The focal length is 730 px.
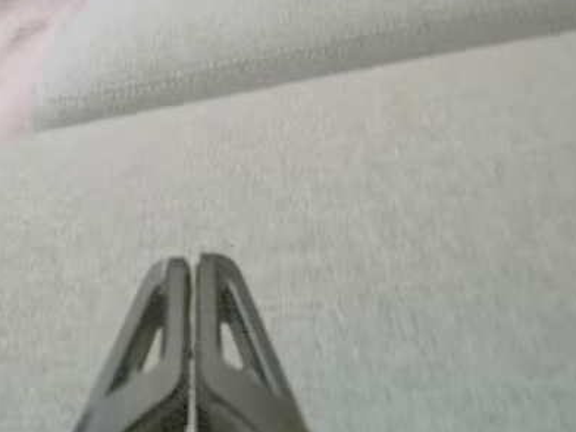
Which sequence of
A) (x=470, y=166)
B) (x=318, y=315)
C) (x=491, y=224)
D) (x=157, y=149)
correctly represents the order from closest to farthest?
(x=318, y=315) → (x=491, y=224) → (x=470, y=166) → (x=157, y=149)

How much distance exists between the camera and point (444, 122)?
12.35 inches

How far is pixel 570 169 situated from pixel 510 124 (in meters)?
0.044

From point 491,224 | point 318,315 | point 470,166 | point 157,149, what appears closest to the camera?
point 318,315

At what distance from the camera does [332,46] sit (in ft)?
1.813

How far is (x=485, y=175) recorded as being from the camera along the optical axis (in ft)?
0.892

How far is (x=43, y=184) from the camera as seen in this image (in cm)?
33.9

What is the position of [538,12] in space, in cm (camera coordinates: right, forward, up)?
(17.4, 53.9, 14.3)

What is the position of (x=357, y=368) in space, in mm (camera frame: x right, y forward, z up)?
(19, 203, -42)

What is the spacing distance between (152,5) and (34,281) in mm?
427

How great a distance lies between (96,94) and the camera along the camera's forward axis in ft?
1.867

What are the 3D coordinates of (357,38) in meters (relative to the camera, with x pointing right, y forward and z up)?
(0.050, 0.551, 0.131)

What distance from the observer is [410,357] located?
8.02 inches

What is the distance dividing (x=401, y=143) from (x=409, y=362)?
0.123 m

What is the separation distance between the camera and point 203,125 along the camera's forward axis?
0.366m

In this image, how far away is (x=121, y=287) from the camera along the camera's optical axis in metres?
0.251

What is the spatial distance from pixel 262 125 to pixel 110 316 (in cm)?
14.4

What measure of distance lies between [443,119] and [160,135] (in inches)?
5.42

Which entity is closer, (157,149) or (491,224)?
(491,224)

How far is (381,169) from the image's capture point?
28.8cm

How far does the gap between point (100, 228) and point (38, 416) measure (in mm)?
98

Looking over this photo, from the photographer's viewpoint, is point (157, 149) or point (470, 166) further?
point (157, 149)
